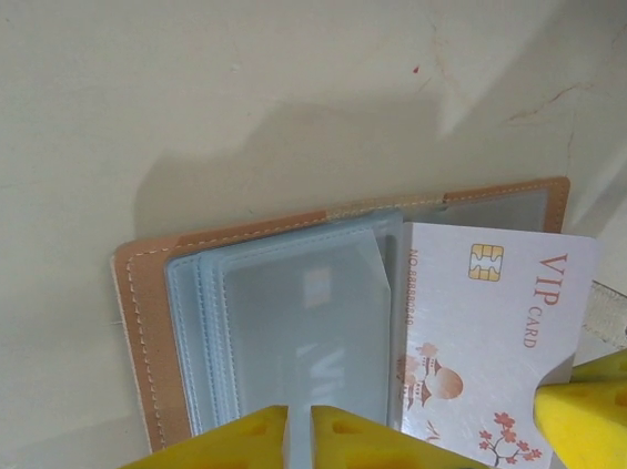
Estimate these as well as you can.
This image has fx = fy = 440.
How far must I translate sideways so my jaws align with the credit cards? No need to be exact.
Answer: Right by 6cm
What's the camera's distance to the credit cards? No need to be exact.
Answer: 14cm
